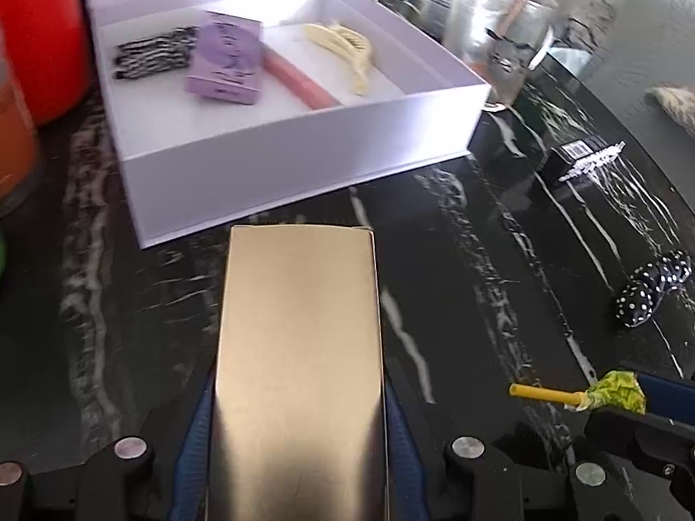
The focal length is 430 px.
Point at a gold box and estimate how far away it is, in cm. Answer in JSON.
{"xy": [297, 473], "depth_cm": 9.4}
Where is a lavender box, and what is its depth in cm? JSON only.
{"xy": [224, 69], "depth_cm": 27.2}
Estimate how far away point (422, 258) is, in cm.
22.2
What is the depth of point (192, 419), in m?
0.09
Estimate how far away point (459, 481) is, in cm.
7.1
